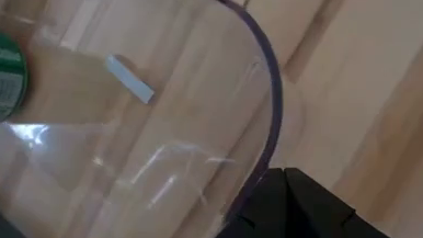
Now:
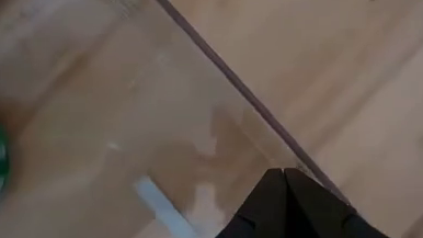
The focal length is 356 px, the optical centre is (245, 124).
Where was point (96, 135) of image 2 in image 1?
[71, 35]
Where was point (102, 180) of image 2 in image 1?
[81, 65]
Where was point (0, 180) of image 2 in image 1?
[18, 77]
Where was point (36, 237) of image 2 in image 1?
[51, 120]
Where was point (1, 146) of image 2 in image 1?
[12, 56]
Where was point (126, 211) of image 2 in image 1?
[99, 81]
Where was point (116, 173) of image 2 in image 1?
[88, 57]
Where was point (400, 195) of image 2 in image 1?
out of view
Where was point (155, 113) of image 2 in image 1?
[102, 4]
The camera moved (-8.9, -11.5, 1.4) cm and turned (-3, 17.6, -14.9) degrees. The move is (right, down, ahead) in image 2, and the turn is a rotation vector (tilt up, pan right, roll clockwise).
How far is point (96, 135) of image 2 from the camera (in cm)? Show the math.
Same point in image 1: (71, 35)
Lens distortion: small
With the camera's turn undone = (71, 35) rotated by (3, -17.6, 14.9) degrees = (-56, -77)
Disparity in y = -77 − 135 = -212 px
Pixels from centre = -77 − 124 = -201 px
Depth = (focal length × move down − pixels from centre × move ahead) ÷ disparity = (356 × (-11.5) − (-201) × 1.4) ÷ (-212) = (-4094 − (-281.4)) ÷ (-212) = -3812.6 ÷ (-212) = 18.0 cm
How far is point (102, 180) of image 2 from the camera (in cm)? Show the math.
Same point in image 1: (81, 65)
Lens distortion: small
With the camera's turn undone = (81, 65) rotated by (3, -17.6, 14.9) degrees = (-51, -36)
Disparity in y = -36 − 180 = -216 px
Pixels from centre = -36 − 124 = -160 px
Depth = (focal length × move down − pixels from centre × move ahead) ÷ disparity = (356 × (-11.5) − (-160) × 1.4) ÷ (-216) = (-4094 − (-224)) ÷ (-216) = -3870 ÷ (-216) = 17.9 cm
